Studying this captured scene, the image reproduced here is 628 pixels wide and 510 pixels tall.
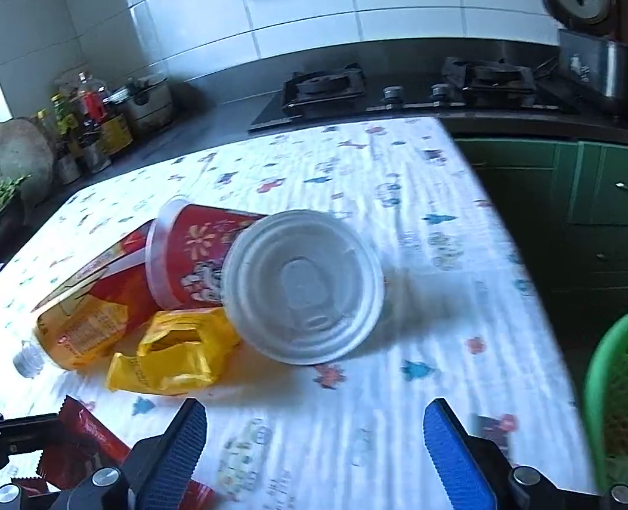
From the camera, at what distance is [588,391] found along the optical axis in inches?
6.81

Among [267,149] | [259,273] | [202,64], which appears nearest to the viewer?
[259,273]

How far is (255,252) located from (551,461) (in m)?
0.207

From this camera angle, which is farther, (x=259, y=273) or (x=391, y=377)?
(x=259, y=273)

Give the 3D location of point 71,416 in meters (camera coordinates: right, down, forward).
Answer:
(-0.146, 0.090, 0.168)

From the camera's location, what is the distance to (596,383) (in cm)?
17.5

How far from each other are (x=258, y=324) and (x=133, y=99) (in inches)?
40.01

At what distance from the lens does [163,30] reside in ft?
3.290

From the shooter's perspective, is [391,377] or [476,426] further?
[391,377]

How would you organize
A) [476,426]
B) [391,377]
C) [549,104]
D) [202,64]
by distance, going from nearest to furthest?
[476,426]
[391,377]
[549,104]
[202,64]

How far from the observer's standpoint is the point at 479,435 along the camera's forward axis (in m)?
0.161

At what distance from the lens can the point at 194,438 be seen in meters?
0.096

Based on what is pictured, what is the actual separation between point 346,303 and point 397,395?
64 millimetres

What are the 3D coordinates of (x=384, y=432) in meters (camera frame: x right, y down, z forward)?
(0.038, 0.093, 0.176)

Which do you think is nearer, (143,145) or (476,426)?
(476,426)

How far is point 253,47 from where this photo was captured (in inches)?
41.26

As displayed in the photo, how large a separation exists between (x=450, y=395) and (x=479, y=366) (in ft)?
0.090

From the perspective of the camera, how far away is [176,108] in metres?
1.118

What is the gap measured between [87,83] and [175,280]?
955 millimetres

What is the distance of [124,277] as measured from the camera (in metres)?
0.249

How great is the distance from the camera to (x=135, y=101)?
0.940 meters

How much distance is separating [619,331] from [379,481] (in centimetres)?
21.2

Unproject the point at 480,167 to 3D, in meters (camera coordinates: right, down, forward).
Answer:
(0.329, -0.184, 0.668)
